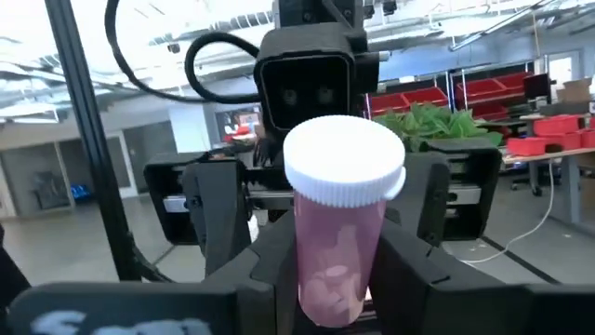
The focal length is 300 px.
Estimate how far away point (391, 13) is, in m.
4.469
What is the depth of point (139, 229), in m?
4.769
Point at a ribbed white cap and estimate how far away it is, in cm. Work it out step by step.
Position in the image: (344, 152)
Edge pixels: (284, 161), (403, 161)
Span in pixels = 403 - 284 = 119 px
Physical span: about 2.7 cm
Distance from the camera = focal length * physical span / span in pixels = 300 * 2.7 / 119 = 6.8 cm
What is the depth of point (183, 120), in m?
5.063
